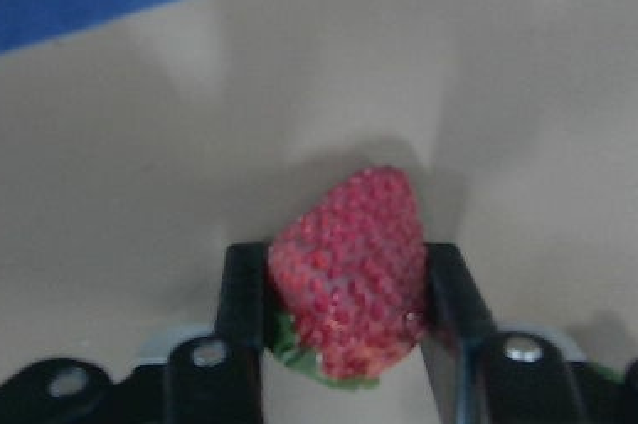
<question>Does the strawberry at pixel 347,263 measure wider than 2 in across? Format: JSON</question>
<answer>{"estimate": false}</answer>
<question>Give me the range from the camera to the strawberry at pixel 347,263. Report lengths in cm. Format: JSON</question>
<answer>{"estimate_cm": 13.5}</answer>
